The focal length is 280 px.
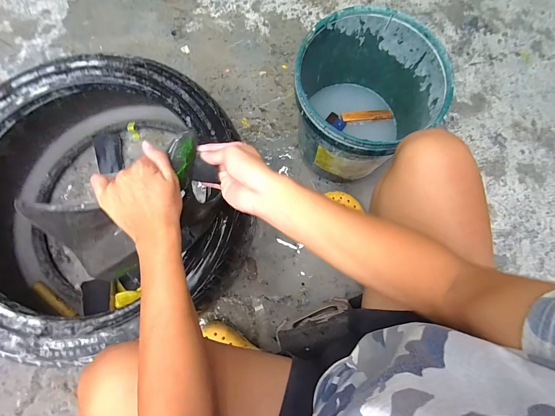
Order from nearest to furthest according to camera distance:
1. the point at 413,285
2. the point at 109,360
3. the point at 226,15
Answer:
the point at 413,285 < the point at 109,360 < the point at 226,15

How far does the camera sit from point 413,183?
36.5 centimetres

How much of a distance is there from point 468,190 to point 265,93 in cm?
71.5

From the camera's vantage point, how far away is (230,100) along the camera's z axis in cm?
89.6

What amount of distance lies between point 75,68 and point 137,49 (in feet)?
1.22

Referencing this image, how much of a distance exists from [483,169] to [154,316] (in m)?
0.96

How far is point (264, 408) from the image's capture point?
0.34m

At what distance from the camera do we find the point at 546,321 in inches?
6.82

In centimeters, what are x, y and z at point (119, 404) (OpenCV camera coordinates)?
(-17.2, 21.5, 30.6)

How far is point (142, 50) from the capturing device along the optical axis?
0.95 metres

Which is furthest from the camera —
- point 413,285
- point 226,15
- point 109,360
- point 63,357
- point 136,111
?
point 226,15

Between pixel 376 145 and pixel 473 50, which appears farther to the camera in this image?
pixel 473 50

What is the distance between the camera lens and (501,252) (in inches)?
30.72

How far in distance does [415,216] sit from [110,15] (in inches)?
46.66

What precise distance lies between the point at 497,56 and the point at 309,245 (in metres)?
1.08

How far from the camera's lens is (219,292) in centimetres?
59.9

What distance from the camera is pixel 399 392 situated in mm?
188

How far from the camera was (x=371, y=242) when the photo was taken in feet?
0.94

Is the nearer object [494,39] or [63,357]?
[63,357]

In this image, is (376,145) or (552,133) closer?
(376,145)

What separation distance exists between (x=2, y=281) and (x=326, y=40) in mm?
1045

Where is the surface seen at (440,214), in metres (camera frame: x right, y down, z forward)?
(0.209, 0.008, 0.350)

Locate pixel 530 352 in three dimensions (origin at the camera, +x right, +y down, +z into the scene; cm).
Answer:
(16.3, 9.3, 17.5)
